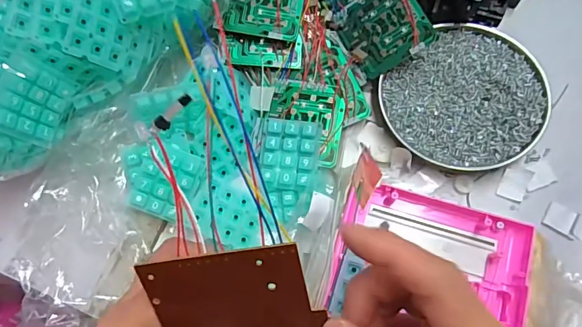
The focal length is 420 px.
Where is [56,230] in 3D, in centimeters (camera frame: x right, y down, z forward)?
(-19.9, 5.7, 34.6)

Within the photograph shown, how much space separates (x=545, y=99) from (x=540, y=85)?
1.4 centimetres

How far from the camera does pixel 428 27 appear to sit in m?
0.36

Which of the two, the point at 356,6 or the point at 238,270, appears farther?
the point at 356,6

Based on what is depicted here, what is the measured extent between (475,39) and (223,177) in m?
0.26

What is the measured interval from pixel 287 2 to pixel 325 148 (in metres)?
0.13

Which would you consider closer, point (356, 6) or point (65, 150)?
point (65, 150)

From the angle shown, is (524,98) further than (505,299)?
Yes

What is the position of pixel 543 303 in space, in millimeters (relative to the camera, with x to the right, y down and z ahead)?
(170, 95, 294)

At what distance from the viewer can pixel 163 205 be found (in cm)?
34.0

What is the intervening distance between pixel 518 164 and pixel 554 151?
1.33 inches

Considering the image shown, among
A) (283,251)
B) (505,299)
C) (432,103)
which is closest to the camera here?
(283,251)

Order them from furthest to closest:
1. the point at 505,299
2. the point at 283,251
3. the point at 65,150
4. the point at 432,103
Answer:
the point at 432,103 > the point at 65,150 > the point at 505,299 > the point at 283,251

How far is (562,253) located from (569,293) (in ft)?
0.10

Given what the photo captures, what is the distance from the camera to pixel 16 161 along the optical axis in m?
0.31

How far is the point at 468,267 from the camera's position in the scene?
316mm

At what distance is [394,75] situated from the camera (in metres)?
0.39

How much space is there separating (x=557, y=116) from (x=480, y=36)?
0.10 metres

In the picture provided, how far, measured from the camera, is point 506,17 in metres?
0.42

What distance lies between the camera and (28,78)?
29.3 centimetres

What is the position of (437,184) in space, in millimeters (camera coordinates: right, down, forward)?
(124, 18, 367)

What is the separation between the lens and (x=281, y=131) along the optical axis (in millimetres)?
357

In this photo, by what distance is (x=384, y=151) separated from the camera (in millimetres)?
371
